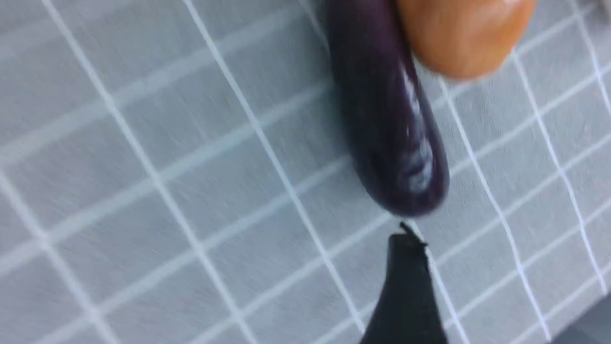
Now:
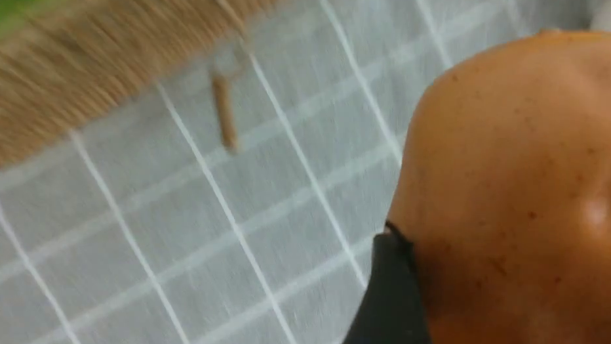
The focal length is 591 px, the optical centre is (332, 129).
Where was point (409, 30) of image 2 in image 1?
out of view
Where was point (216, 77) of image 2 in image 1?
out of view
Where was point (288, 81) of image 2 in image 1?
out of view
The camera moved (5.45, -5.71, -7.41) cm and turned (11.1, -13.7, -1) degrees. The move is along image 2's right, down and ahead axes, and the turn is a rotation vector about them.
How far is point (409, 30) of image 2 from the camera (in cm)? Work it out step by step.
Same point in image 1: out of view, so can't triangulate
Estimated depth ≈ 34.9 cm
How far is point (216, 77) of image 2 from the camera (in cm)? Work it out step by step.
Same point in image 1: out of view, so can't triangulate
Estimated depth ≈ 32.9 cm
